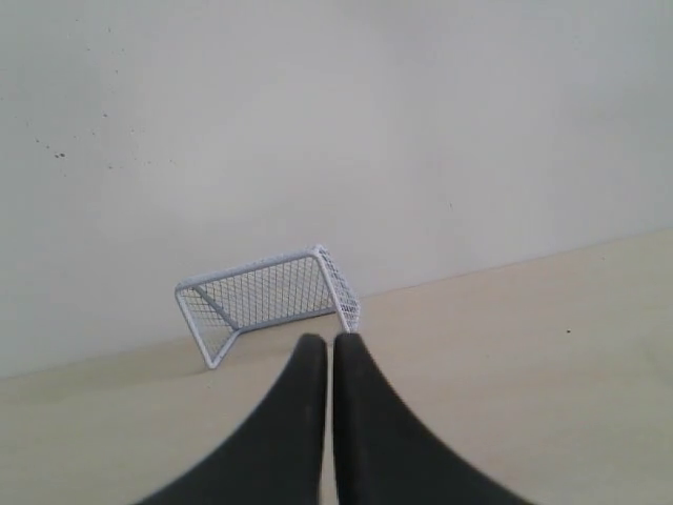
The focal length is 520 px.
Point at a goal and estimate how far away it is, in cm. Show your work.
Location: (296, 286)
Endpoints: (188, 326), (347, 285)
Apparent span = √((347 − 188)² + (326 − 285)²) = 164 px
Real span ≈ 21.3 cm
Depth = focal length × real span ÷ apparent span = 520 × 21.3 ÷ 164 = 67.5 cm
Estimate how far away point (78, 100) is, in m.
0.70
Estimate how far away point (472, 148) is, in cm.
63.5
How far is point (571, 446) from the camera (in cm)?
38.5
